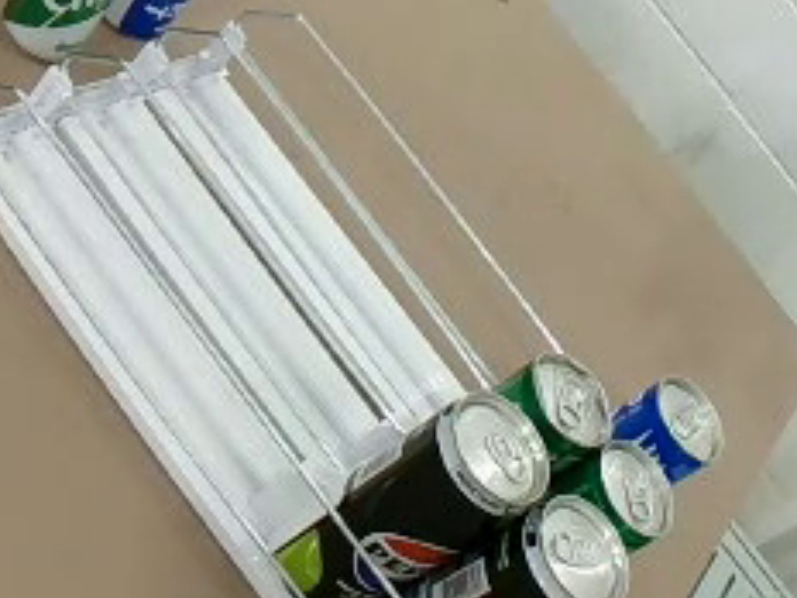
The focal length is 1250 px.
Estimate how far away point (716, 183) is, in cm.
213.2
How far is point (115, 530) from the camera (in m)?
0.547
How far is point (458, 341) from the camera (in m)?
0.781
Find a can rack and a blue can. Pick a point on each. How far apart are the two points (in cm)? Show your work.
Can rack: at (221, 300), depth ~ 66.1 cm
Blue can: at (671, 421), depth ~ 63.4 cm
Gap in the image plane ~ 24.4 cm
Depth gap = 66.1 - 63.4 = 2.7 cm
Total distance = sqrt(gap in the image plane**2 + depth gap**2) = sqrt(24.4**2 + 2.7**2) = 24.5 cm
